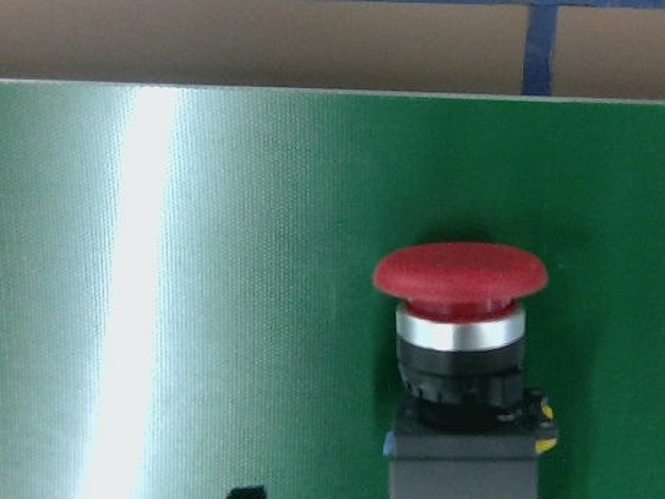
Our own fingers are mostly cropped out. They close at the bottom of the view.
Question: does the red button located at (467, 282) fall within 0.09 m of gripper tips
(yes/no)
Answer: Yes

